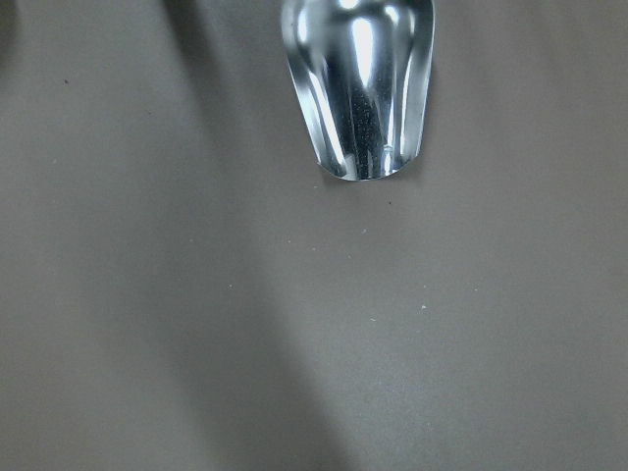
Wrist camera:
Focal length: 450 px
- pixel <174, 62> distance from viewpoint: 0.329 meters.
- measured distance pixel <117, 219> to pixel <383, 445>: 0.259 meters.
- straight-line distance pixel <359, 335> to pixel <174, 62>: 0.241 meters.
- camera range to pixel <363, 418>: 0.337 meters.
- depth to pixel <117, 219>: 0.336 meters.
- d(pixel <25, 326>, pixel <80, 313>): 0.045 meters.
